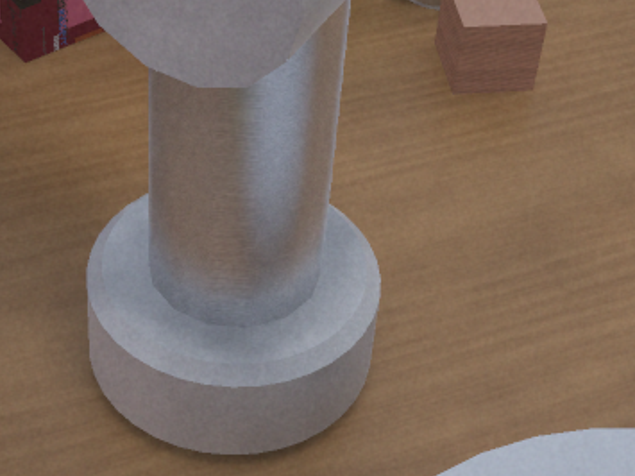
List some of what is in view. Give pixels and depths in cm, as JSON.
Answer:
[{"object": "block", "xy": [489, 33], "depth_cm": 51.2}]

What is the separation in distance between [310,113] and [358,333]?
0.071 m

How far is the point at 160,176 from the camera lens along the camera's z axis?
37.8 centimetres

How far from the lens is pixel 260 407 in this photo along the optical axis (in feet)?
1.303

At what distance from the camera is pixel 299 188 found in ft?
1.223

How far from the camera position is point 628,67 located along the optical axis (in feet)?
1.791

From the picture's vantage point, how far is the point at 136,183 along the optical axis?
486 mm

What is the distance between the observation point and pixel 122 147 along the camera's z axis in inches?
19.57

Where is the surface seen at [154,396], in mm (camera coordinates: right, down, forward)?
(-41, 40, 400)

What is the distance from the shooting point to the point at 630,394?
43.9cm

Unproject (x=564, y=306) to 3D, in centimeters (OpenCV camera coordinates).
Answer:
(7.2, 2.0, 46.2)

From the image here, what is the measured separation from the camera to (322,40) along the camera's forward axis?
13.61 inches
